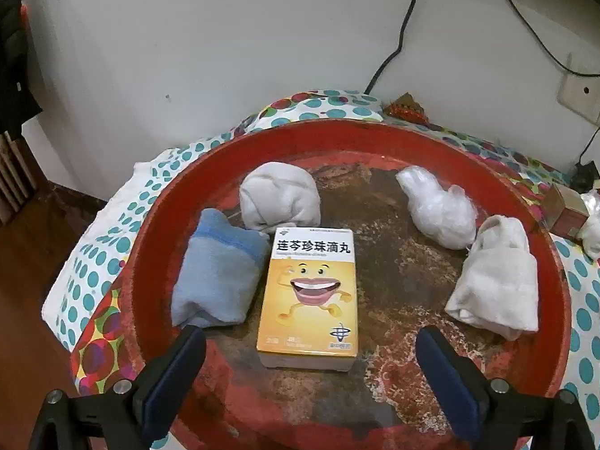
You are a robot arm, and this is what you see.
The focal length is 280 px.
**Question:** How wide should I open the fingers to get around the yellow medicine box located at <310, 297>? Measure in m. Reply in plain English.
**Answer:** 0.051m or so.

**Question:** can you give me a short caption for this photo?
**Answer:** robot gripper over a worn red tray of small items

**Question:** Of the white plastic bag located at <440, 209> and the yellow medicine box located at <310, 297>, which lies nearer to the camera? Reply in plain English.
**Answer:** That would be the yellow medicine box.

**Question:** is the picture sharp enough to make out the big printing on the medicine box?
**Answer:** yes, the large characters on the box are clear enough to read, though the smaller print is blurry.

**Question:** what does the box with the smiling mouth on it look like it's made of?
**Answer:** it looks like it's made of thin printed cardboard.

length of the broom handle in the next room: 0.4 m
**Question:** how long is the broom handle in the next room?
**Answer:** the broom handle in the next room is 0.4 m long.

